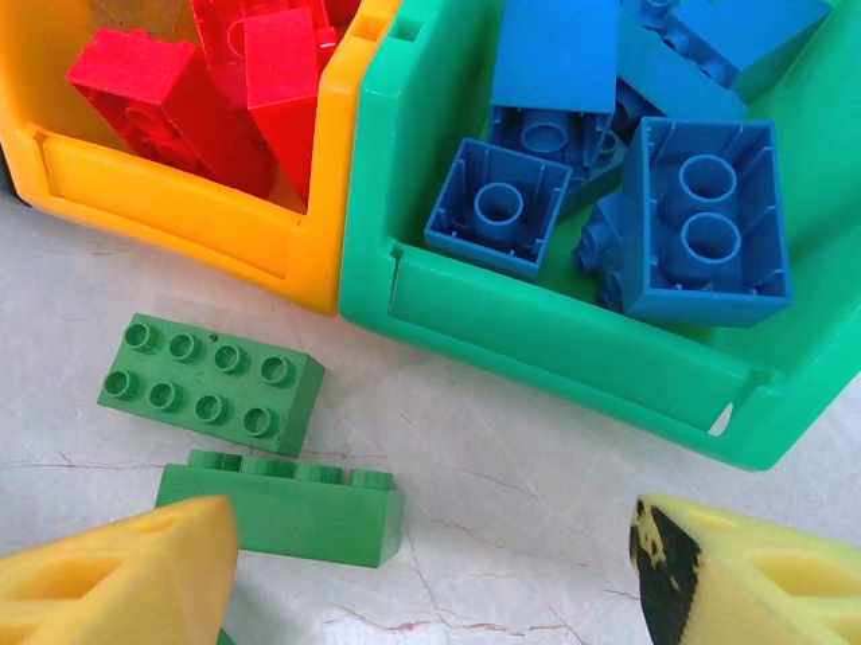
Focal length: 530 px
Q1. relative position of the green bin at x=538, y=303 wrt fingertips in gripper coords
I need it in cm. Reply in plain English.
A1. I'd say 2.7 centimetres right, 1.9 centimetres up and 5.4 centimetres forward.

